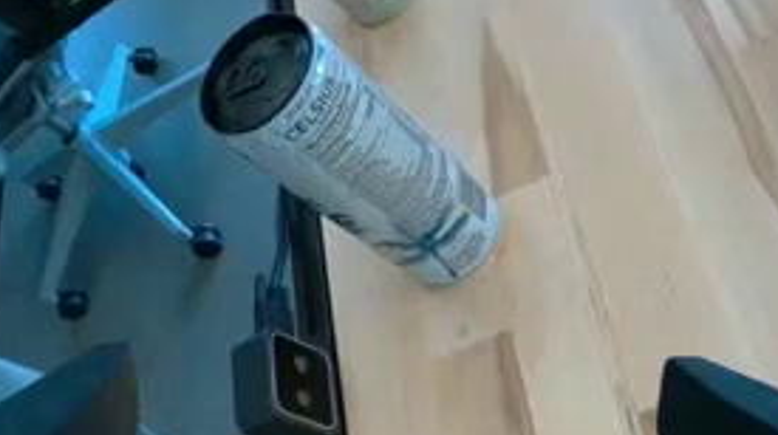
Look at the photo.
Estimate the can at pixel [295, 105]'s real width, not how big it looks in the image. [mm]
54
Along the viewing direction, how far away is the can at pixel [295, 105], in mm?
343
